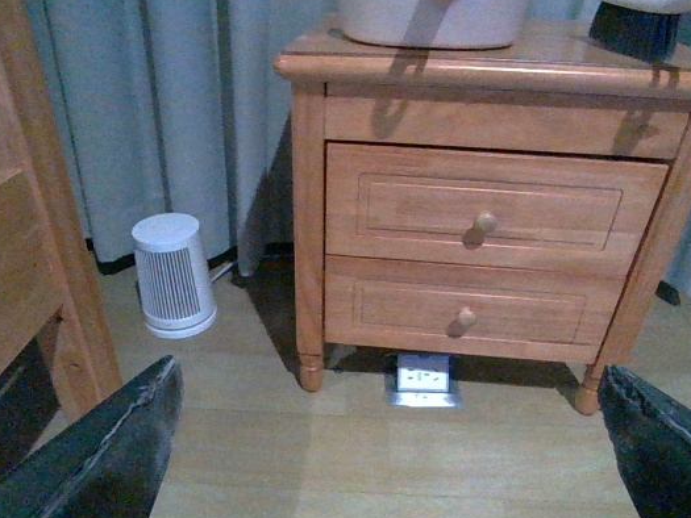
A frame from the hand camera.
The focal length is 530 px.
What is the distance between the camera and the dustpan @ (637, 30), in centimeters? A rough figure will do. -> It's roughly 61 cm from the lens.
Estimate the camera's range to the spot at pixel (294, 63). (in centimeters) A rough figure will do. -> Somewhere near 56 cm.
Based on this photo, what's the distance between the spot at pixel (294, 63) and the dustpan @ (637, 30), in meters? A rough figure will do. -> Looks like 0.40 m.
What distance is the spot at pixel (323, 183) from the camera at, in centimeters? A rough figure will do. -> 62 cm from the camera.
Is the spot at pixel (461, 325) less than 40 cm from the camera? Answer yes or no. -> No.
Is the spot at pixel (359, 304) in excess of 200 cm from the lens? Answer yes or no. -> No.
